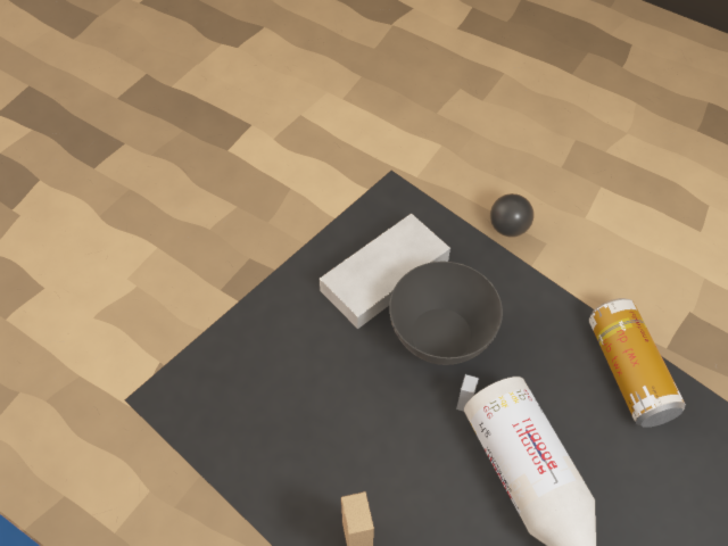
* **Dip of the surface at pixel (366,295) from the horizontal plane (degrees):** 0 degrees
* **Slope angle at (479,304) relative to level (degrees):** 64 degrees
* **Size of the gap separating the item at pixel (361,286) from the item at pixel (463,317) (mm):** 16 millimetres
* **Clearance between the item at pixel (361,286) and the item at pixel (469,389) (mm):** 135 millimetres
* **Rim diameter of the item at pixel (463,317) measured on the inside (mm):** 119 millimetres
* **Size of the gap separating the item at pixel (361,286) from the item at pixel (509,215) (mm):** 66 millimetres
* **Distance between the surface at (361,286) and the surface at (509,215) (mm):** 196 millimetres
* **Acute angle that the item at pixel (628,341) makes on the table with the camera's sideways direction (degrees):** 76 degrees
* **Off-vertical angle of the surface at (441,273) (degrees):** 17 degrees
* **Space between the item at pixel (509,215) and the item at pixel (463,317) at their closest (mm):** 94 millimetres
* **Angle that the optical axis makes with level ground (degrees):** 57 degrees
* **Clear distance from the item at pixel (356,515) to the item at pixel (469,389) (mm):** 153 millimetres
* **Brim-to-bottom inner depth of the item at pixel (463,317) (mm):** 59 millimetres
